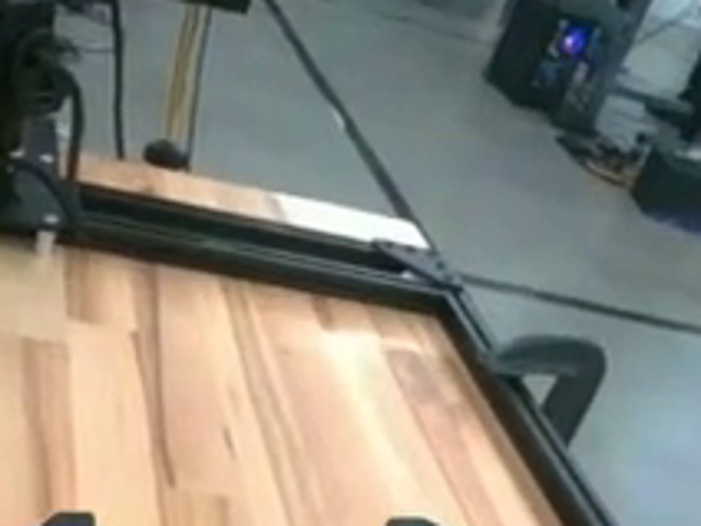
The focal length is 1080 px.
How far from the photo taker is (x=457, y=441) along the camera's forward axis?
0.700m

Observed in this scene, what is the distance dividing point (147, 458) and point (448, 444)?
21.1 cm

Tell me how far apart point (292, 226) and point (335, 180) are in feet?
9.162

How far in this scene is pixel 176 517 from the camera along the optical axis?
52.9cm

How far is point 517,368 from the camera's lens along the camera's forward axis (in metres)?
0.776

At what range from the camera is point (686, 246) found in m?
4.351

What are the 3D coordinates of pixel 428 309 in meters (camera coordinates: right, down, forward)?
(0.057, 0.038, 0.859)

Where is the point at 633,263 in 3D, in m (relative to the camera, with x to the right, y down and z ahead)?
(0.961, 0.013, 3.990)

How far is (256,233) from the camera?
0.858 meters

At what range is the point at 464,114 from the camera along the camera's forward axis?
5.083 meters

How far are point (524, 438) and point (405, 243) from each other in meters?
0.265

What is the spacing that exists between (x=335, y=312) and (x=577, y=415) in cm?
18.6

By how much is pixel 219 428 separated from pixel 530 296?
2.829 m

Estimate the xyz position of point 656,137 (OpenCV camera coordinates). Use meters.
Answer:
(1.207, -0.492, 4.704)

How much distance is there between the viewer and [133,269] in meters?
0.756

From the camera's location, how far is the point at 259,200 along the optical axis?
3.022ft

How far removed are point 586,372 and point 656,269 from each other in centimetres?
331.7

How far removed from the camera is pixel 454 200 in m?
3.953
